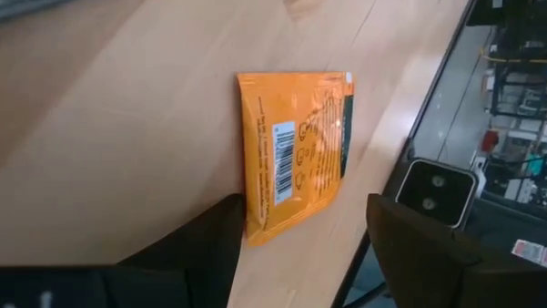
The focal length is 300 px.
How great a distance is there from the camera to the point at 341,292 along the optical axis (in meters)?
0.184

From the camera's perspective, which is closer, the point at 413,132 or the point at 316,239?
the point at 316,239

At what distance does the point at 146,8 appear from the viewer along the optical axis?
6.4cm

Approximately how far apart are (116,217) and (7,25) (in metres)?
0.042

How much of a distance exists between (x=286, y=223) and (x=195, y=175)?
1.85 inches

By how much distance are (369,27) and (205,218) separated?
108 millimetres

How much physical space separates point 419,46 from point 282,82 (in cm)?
12.4

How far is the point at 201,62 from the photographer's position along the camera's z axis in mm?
77

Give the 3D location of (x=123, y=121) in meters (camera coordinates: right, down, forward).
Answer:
(-0.034, -0.007, 0.066)

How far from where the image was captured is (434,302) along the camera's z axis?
0.067 m

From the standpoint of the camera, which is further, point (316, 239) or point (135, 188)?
point (316, 239)

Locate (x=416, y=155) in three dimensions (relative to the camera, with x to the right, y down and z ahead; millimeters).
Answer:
(109, 1, 222)

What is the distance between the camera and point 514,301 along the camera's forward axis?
46 mm

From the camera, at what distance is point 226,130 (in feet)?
0.288

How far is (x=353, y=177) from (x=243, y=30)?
100 mm

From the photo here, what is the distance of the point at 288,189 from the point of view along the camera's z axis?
0.365 ft

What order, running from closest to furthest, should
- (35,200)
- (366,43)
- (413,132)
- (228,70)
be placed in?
1. (35,200)
2. (228,70)
3. (366,43)
4. (413,132)

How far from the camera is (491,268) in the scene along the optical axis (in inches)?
2.21

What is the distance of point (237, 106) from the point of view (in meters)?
0.089

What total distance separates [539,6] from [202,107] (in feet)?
2.055

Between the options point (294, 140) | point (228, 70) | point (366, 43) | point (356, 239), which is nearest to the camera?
point (228, 70)

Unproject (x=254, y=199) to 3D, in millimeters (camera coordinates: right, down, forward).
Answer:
(-6, 15, 100)
